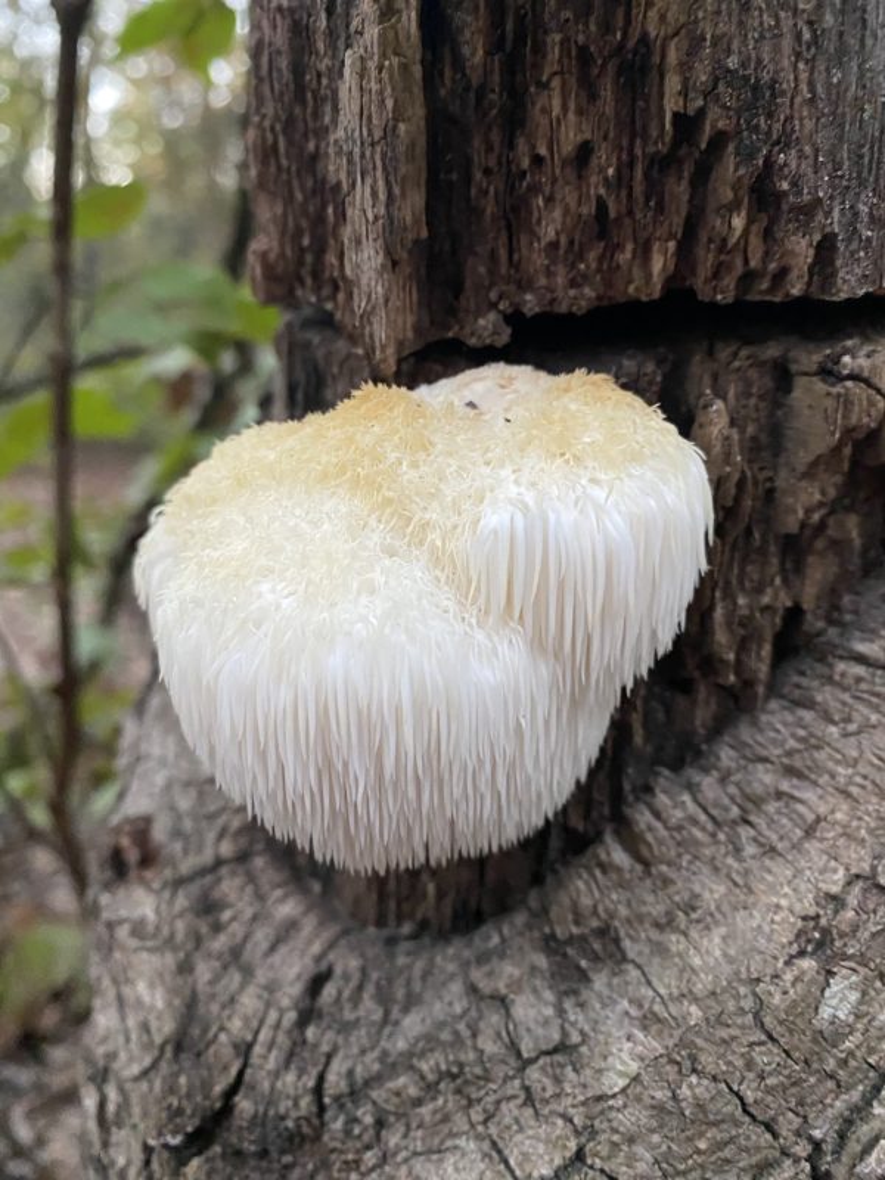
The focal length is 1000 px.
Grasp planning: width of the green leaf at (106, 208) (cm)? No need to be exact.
3 centimeters

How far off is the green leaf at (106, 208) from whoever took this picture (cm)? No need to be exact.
62 centimeters

